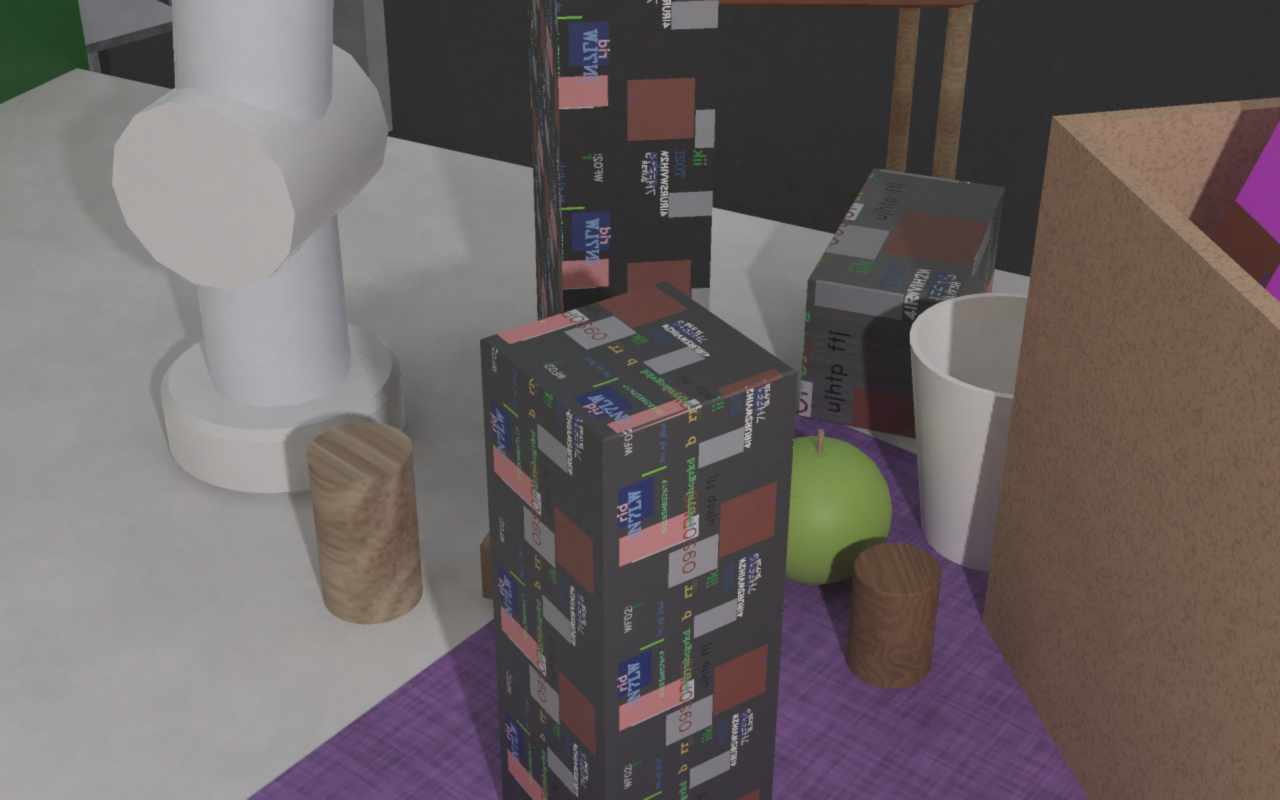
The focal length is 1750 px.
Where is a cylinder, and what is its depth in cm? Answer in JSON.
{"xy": [893, 615], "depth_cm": 65.6}
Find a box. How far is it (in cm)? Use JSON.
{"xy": [886, 288], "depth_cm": 79.4}
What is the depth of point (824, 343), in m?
0.816
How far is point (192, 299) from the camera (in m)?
0.941
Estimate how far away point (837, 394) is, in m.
0.827
